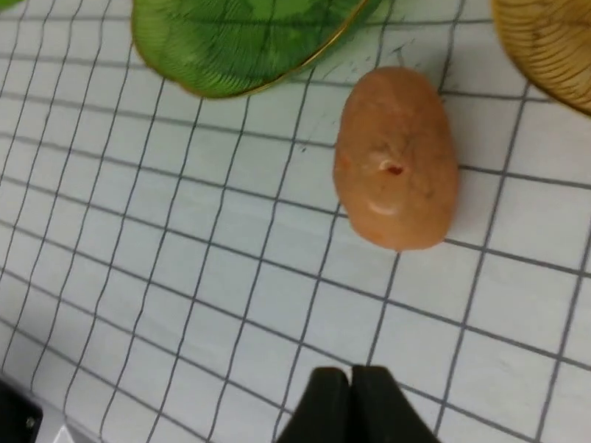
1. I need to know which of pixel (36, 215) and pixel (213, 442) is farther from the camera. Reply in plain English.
I'd go with pixel (36, 215).
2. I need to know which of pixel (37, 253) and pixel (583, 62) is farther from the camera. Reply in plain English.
I'd go with pixel (37, 253).
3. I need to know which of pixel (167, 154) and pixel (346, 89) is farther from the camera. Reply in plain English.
I'd go with pixel (167, 154).
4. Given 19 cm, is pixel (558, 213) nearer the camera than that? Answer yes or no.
no
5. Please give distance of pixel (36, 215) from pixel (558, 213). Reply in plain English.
Best guess: 45 cm.
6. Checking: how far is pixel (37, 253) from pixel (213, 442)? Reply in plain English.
26 cm
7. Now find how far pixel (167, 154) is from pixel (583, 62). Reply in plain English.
Around 30 cm, point to point.
